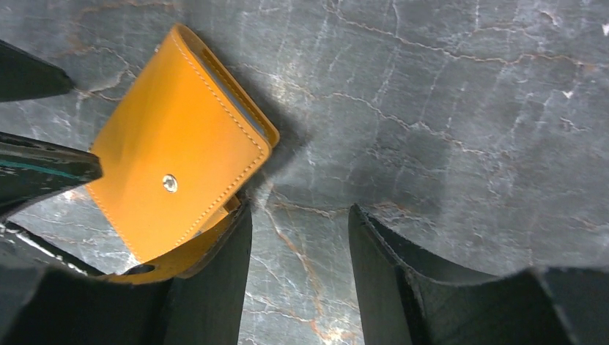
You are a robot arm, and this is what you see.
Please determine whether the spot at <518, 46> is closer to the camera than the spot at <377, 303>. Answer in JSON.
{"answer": false}
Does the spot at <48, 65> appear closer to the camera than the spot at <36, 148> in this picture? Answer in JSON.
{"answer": false}
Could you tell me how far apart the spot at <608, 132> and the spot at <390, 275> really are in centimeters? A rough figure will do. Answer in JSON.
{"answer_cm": 11}
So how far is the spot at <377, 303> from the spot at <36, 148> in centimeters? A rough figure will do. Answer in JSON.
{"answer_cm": 14}
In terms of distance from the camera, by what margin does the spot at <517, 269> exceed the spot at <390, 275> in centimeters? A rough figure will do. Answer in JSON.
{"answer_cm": 6}
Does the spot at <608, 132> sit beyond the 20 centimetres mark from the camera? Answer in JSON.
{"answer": false}
